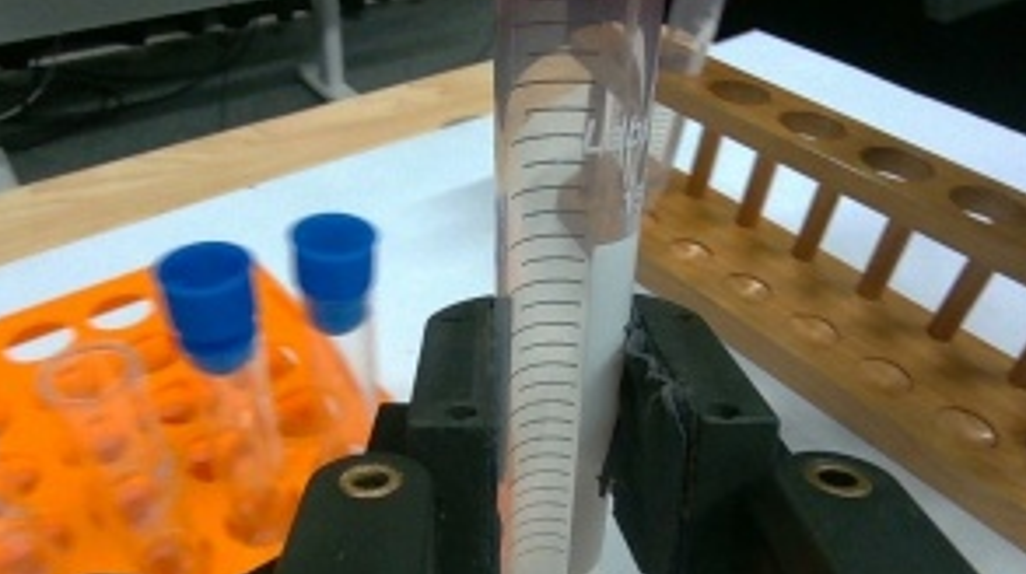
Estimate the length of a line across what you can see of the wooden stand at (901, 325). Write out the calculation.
Actual size ≈ 9.0 cm
Edges: (856, 430), (968, 173)
Size in the image = √((968 - 856)² + (430 - 173)²) = 280 px
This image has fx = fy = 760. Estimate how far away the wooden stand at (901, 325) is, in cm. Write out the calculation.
Distance from the camera = focal length · actual size / size in the image = 760 · 9.0 / 280 = 24.4 cm
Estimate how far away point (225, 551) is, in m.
0.164
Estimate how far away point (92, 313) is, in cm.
22.2
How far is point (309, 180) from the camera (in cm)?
37.3
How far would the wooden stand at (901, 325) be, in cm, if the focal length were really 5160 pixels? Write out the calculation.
Distance from the camera = focal length · actual size / size in the image = 5160 · 9.0 / 280 = 165.9 cm
